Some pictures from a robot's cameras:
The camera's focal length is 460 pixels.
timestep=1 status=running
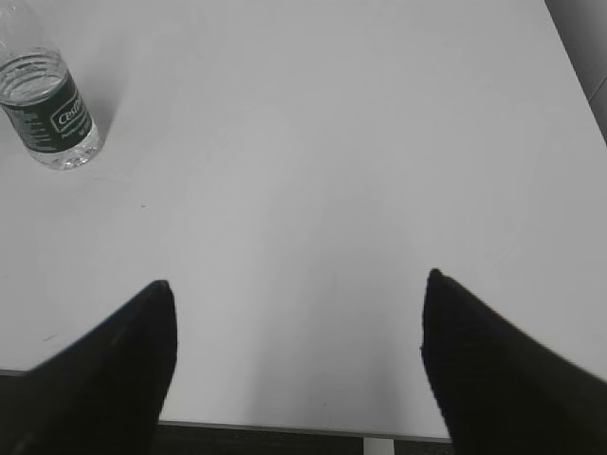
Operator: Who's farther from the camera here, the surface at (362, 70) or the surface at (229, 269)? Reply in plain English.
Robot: The surface at (362, 70) is more distant.
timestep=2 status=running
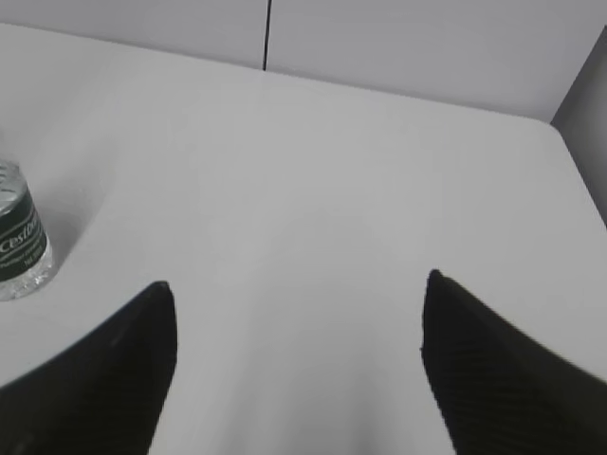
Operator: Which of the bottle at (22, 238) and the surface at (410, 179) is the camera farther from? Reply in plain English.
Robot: The surface at (410, 179) is deeper.
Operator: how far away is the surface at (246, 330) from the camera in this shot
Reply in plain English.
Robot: 13.1 inches or so.
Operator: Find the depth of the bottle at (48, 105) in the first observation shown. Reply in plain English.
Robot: It's 13.8 inches away.
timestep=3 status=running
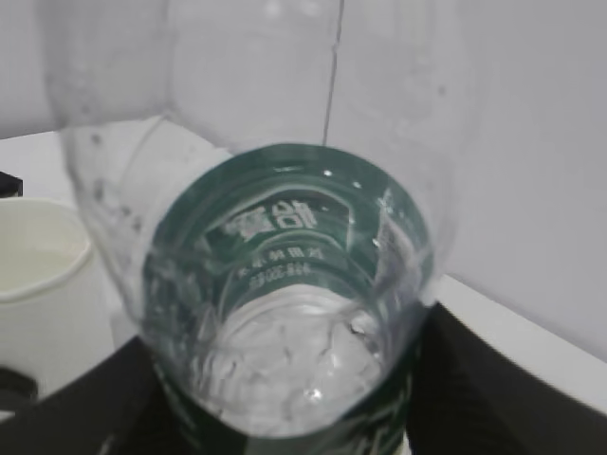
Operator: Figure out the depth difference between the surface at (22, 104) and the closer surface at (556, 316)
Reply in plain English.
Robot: Depth difference is 11.7 inches.
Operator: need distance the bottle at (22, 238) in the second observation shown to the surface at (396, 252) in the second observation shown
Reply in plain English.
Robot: Just about 11.1 inches.
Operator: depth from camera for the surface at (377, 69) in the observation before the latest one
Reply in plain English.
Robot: 24.2 inches from the camera.
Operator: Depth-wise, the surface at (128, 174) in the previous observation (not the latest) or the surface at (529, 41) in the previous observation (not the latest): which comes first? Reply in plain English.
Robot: That's the surface at (128, 174) in the previous observation (not the latest).
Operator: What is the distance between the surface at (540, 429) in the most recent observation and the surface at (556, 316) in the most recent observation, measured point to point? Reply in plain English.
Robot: Approximately 15.8 inches.
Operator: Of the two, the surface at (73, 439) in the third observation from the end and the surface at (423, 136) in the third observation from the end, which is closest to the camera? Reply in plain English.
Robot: The surface at (73, 439) in the third observation from the end, it seems.
